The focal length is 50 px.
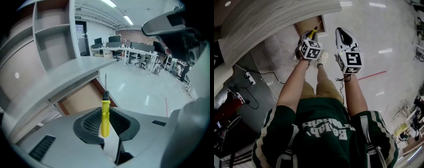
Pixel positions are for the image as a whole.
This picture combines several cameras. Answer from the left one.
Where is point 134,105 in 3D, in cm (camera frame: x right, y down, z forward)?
(60.3, 42.0, 83.2)

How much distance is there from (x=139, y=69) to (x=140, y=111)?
205.9cm

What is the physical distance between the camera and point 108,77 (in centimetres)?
161.2

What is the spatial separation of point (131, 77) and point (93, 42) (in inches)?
149.74

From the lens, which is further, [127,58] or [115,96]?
[127,58]

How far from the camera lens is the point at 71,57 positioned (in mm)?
422

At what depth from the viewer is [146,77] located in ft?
4.710

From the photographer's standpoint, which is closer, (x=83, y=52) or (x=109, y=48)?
(x=109, y=48)

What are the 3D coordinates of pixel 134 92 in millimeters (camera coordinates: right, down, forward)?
(714, 219, 1041)

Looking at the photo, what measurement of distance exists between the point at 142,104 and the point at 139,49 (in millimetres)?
1911

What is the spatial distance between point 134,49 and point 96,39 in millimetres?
2429

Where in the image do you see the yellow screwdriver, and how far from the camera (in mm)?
(105,119), 99 mm

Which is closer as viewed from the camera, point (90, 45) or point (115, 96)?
point (115, 96)

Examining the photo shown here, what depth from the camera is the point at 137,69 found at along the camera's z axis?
79.35 inches

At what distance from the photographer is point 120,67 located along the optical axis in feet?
7.136

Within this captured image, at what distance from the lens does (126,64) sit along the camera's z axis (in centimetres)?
246.2

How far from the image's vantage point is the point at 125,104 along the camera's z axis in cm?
87.0

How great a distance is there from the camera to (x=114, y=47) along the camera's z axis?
2051 mm

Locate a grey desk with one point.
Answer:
[62,80]

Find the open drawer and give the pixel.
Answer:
[82, 98]
